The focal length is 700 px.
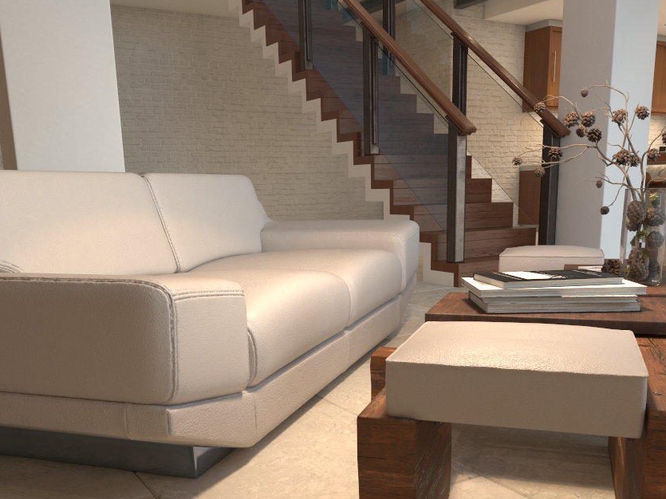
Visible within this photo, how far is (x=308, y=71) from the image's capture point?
6.33 meters

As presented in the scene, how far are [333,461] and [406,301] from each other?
5.44 ft

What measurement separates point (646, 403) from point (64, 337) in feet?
3.57

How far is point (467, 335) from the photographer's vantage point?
122 cm

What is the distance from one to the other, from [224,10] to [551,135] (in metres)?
5.47

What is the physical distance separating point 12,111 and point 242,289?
1845 mm

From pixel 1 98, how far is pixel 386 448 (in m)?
2.68

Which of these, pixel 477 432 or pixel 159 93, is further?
pixel 159 93

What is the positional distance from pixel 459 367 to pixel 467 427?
944 mm

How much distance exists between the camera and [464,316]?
1.64m

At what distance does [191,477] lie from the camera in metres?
1.63

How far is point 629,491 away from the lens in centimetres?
117

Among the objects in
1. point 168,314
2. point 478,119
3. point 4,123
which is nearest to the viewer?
point 168,314

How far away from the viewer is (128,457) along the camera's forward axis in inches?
66.5

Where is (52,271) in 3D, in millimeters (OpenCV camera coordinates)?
(-803, 65, 2006)

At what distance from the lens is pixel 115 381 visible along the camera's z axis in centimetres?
137

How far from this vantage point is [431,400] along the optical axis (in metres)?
1.11

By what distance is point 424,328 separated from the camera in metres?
1.39

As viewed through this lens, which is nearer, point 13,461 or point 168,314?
point 168,314

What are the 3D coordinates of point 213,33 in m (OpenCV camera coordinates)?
(-1.55, -2.74, 9.53)

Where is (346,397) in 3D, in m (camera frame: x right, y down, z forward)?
(0.05, 0.49, 2.28)

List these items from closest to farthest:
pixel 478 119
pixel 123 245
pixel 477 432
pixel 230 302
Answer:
pixel 230 302, pixel 477 432, pixel 123 245, pixel 478 119

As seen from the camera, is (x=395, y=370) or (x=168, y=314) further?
(x=168, y=314)
